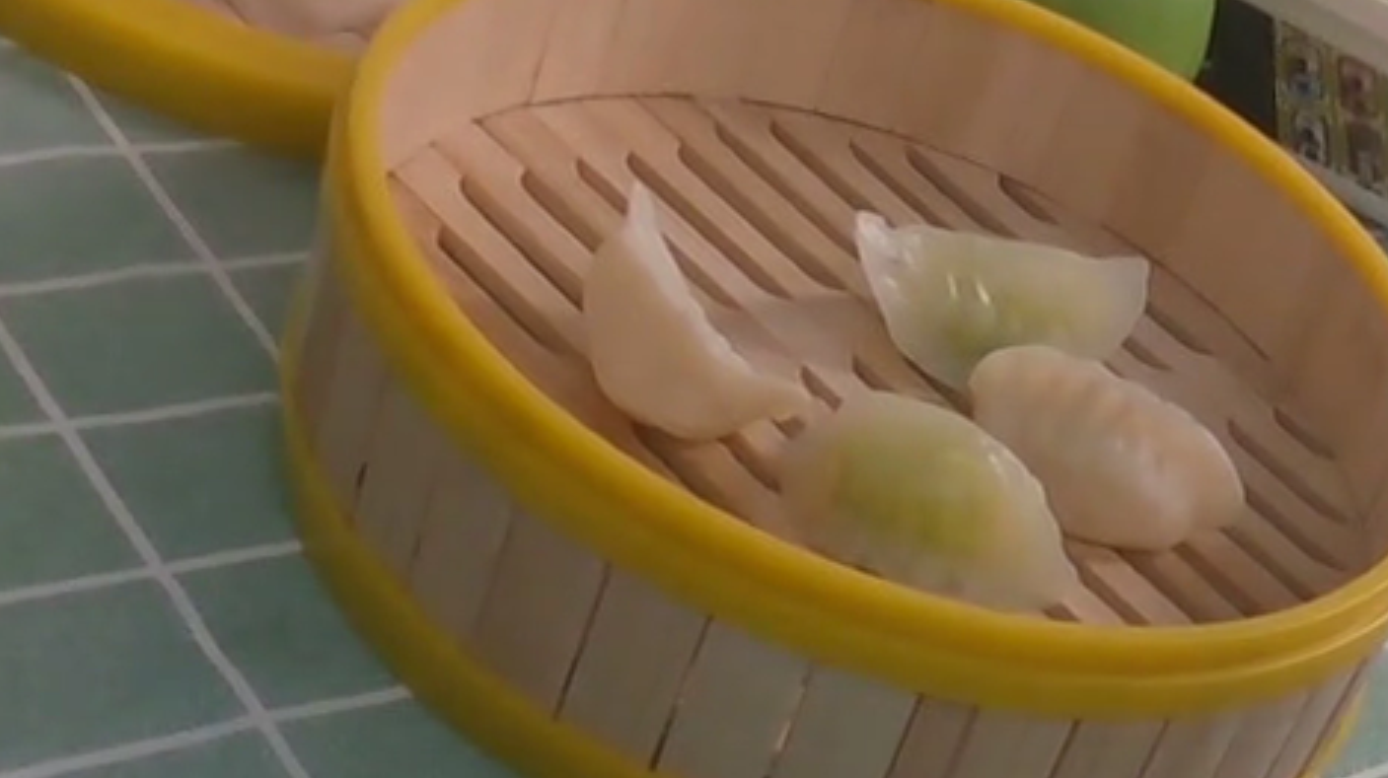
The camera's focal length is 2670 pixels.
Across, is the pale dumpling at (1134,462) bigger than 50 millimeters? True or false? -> False.
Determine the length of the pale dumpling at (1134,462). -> 56 millimeters.
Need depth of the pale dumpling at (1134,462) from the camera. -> 507 millimeters.
